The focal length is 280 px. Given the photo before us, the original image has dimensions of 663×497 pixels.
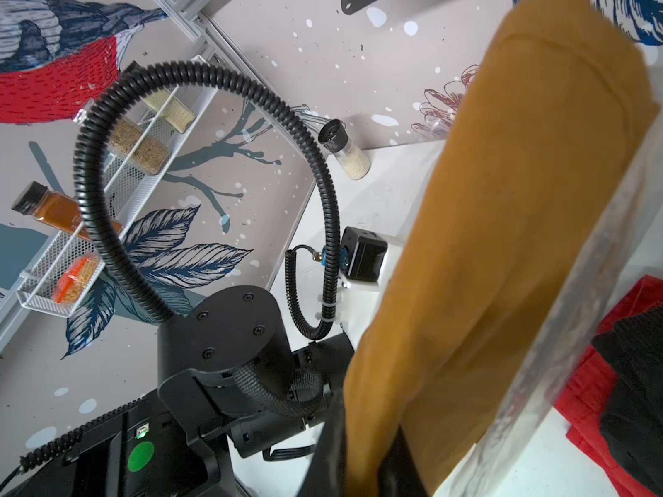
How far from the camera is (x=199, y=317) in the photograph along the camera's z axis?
180mm

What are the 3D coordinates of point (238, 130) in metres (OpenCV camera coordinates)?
(-0.224, -0.271, 0.705)

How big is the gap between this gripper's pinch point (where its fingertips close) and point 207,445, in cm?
13.7

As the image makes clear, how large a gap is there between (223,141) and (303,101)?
21.5 cm

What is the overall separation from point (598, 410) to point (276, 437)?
31.4 cm

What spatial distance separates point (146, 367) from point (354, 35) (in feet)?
2.435

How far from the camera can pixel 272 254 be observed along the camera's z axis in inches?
31.99

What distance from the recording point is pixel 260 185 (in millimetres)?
765

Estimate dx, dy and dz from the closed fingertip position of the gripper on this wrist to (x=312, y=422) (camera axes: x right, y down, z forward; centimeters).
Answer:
(-2.3, 7.1, 11.6)

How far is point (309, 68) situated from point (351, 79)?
3.94 inches

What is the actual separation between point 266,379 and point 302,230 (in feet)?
1.902

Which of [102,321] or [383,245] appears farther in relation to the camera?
[102,321]

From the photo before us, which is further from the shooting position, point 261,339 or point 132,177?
point 132,177

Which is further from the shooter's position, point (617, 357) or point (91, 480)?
point (617, 357)

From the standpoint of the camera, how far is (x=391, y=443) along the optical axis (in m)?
0.067

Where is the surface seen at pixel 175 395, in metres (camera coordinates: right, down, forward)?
(-0.081, 0.072, 0.156)

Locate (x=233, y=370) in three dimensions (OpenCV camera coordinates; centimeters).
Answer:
(-5.0, 6.0, 15.2)

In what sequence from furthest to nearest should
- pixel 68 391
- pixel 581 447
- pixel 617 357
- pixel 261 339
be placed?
1. pixel 68 391
2. pixel 581 447
3. pixel 617 357
4. pixel 261 339

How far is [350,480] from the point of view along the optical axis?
0.063 m

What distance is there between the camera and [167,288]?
0.632 meters

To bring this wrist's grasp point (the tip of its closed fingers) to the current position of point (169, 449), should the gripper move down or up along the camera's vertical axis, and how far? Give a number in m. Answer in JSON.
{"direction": "down", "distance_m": 0.073}

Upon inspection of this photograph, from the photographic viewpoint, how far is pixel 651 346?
0.707 ft

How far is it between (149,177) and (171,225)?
0.447 ft

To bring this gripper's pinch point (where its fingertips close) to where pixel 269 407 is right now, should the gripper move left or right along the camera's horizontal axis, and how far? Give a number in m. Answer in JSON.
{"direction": "left", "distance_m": 0.046}

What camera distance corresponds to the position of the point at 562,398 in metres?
0.282

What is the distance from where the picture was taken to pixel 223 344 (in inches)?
6.40

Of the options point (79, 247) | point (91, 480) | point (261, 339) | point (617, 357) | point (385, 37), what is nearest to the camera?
point (261, 339)
